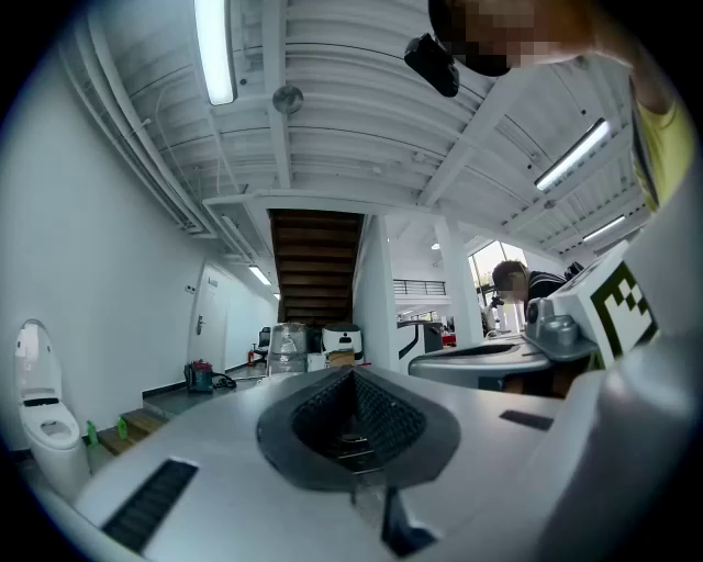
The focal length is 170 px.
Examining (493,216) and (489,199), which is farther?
(493,216)

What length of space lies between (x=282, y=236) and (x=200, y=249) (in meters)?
1.566

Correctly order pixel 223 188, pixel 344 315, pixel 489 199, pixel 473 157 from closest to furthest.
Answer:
pixel 473 157
pixel 223 188
pixel 489 199
pixel 344 315

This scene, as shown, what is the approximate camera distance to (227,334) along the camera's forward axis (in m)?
3.143

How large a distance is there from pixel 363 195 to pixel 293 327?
1.943 meters

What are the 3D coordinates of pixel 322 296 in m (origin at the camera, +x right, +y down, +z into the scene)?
(-0.524, 0.262, 3.069)

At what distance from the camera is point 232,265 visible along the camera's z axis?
3.330 metres

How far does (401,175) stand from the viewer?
1710mm

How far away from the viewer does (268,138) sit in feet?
3.958

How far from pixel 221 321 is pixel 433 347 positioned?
387.6 cm

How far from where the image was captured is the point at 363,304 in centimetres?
260.8

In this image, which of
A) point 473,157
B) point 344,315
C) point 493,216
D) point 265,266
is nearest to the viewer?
point 473,157

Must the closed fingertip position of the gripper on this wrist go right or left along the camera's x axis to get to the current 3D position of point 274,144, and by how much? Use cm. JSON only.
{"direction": "left", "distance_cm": 67.9}

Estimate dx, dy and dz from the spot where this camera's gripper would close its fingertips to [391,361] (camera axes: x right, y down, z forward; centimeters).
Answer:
(40.0, 72.7, 141.3)

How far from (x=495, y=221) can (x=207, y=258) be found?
520.2cm

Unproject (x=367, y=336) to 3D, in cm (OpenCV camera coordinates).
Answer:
(24.5, 76.8, 229.9)

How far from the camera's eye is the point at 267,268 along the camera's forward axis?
4.076m

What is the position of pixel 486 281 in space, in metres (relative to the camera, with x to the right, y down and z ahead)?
(6.138, -0.068, 6.264)

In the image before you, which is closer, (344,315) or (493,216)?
(493,216)

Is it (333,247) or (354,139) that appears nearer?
(354,139)

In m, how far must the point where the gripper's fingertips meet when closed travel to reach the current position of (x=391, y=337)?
1.620

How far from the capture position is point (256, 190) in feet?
5.113

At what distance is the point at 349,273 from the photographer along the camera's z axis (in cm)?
280.3

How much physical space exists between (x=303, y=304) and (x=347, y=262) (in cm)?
119.0

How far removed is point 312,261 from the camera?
2.671 meters

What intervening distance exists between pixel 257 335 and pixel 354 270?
4.227m

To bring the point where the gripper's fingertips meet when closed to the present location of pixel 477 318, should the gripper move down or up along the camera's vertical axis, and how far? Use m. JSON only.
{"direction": "down", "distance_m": 0.350}
